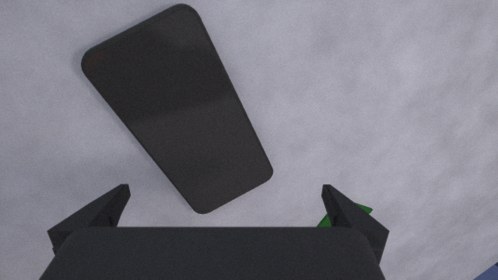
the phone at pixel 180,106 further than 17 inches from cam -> Nope.
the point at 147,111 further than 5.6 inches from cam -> Yep.
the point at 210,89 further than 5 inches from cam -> Yep.
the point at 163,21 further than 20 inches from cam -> Nope.
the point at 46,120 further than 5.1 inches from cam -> Yep.
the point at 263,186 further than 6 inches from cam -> Yep.
